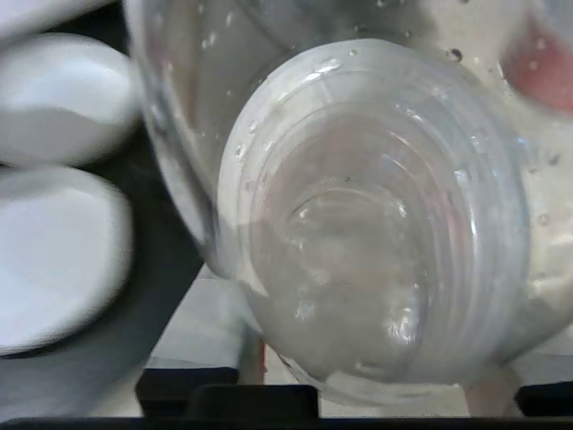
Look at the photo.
camera to the spot at pixel 88,101 longer than camera to the spot at pixel 108,339?
Options: Yes | No
Yes
Please give distance of the white round dishes at 43,95 from the spot at pixel 108,339.
Options: 0.36 meters | 0.18 meters
0.18 meters
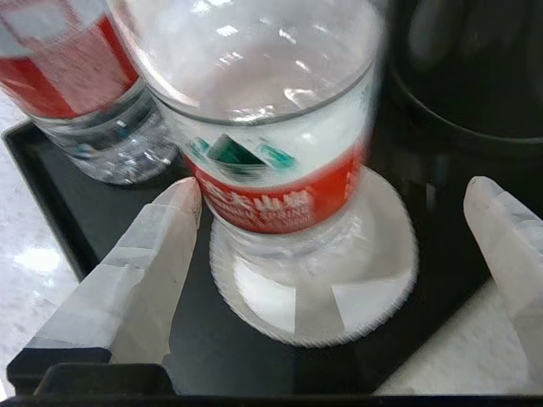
camera to the small white dish at 367,283 longer than camera to the spot at pixel 440,143?
Options: No | Yes
No
Please give distance of the small white dish at 367,283 from the spot at pixel 487,349.
Options: 0.07 meters | 0.10 meters
0.07 meters
